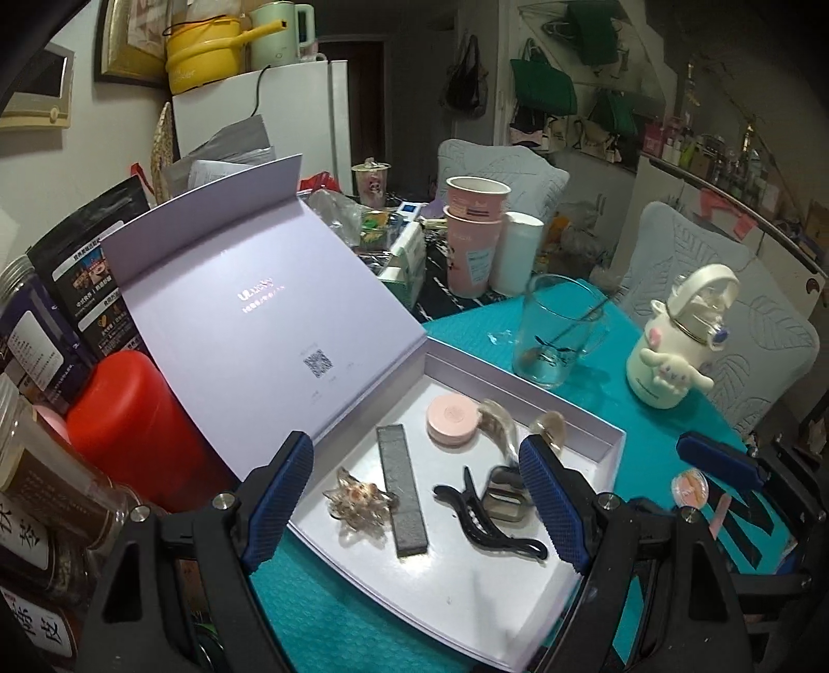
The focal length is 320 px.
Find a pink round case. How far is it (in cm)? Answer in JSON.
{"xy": [452, 421], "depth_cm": 29.0}
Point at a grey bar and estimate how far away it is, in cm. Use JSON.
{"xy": [402, 492], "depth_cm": 24.1}
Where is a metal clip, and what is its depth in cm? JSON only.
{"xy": [505, 495], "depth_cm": 25.1}
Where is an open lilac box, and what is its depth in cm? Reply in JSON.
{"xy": [596, 456], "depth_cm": 26.7}
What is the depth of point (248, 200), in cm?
27.0
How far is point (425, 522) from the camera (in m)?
0.24
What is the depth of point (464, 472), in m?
0.26
